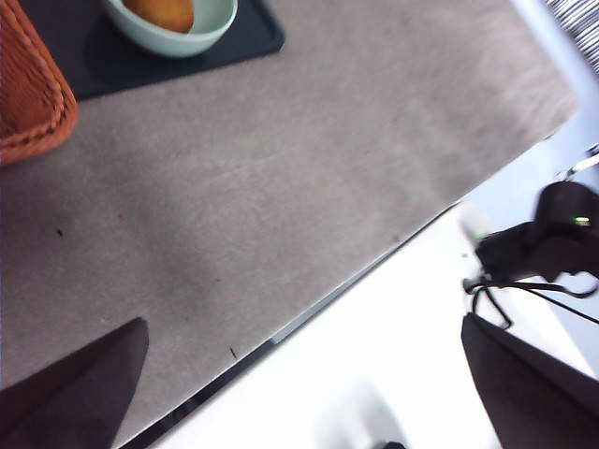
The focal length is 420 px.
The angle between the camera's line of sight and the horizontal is 56 degrees.
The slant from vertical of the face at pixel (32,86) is 23 degrees.
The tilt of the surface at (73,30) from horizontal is 2 degrees.
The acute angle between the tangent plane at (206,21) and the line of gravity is 37 degrees.
